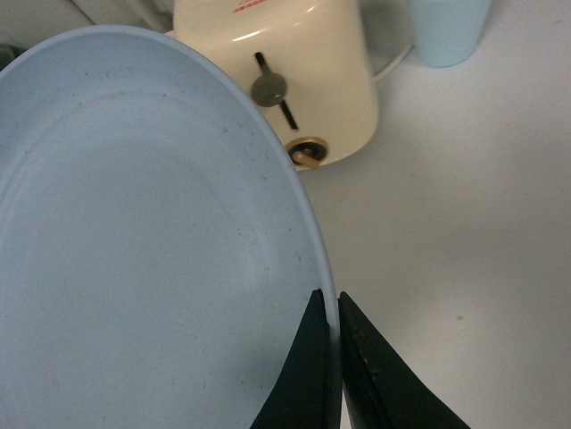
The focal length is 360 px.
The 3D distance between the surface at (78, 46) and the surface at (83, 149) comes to 0.043 m.
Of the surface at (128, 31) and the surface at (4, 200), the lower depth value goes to the surface at (128, 31).
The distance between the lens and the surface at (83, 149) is 0.158 m.
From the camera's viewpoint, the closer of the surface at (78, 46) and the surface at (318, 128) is the surface at (78, 46).
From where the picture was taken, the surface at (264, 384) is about 0.114 m away.
